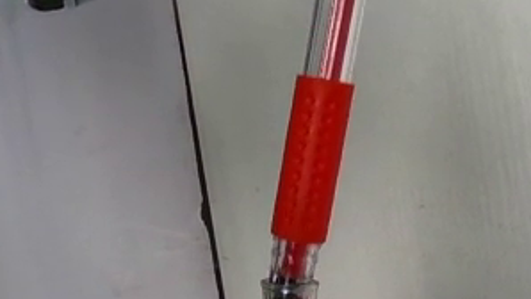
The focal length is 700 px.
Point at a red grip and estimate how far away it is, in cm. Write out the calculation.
Position in the image: (323, 100)
Opposite edges: (297, 243), (326, 81)
Size in pixels = sqrt((326 - 297)^2 + (243 - 81)^2) = 165 px
Physical size: about 2.8 cm
Depth = focal length * physical size / size in pixels = 700 * 2.8 / 165 = 11.9 cm
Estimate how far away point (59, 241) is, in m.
0.492
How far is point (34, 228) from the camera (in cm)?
50.5
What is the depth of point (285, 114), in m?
0.391
